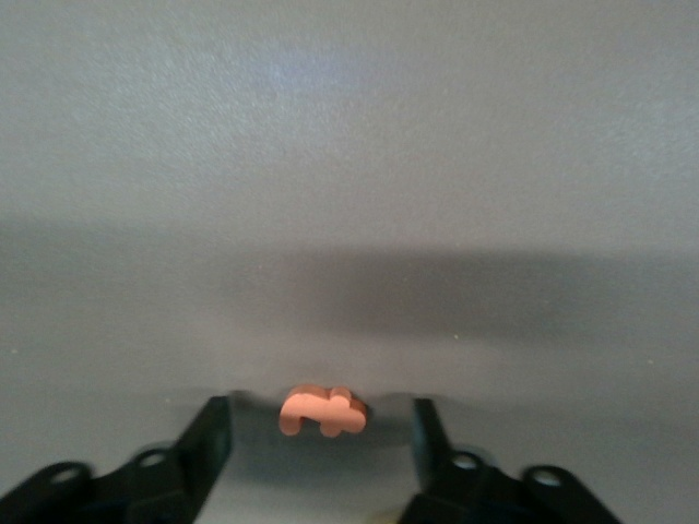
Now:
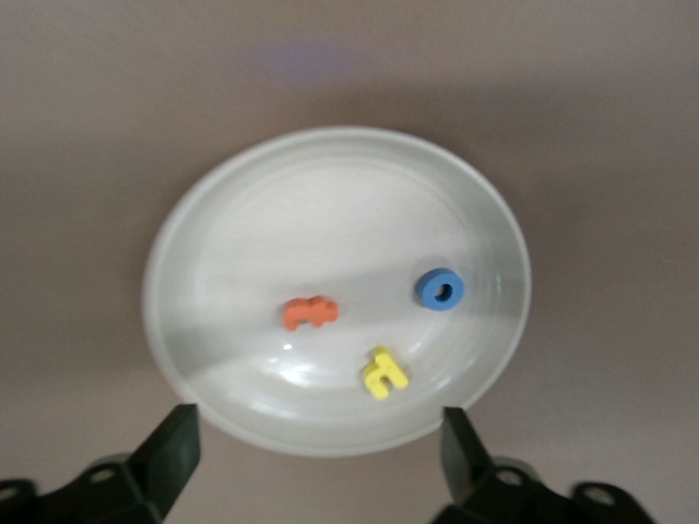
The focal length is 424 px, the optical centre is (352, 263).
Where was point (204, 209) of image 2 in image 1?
out of view
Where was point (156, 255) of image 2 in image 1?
out of view
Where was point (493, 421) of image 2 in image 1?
out of view
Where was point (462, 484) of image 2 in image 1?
on the gripper
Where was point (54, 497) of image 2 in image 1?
on the gripper
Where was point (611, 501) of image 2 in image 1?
on the gripper
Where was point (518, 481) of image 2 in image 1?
on the gripper
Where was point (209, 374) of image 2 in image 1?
out of view
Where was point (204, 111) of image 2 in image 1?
out of view
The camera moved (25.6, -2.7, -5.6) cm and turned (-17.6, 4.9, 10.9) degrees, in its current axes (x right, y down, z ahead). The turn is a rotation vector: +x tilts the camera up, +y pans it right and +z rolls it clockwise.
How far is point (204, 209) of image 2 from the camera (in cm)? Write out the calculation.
Match in image 1: out of view, so can't triangulate
Estimated depth ≈ 19.7 cm
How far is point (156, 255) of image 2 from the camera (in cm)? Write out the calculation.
Match in image 1: out of view, so can't triangulate
Estimated depth ≈ 19.5 cm
